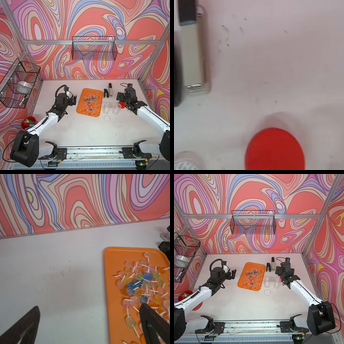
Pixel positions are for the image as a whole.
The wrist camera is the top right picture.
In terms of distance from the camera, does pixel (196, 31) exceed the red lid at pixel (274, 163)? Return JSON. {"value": true}
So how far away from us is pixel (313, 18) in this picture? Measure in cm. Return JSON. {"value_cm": 33.7}
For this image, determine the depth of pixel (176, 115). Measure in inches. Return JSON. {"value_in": 11.3}
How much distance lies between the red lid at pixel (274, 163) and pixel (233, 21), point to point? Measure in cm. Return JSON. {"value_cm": 21.4}
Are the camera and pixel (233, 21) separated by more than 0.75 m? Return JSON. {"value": false}
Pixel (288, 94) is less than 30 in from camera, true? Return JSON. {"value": true}
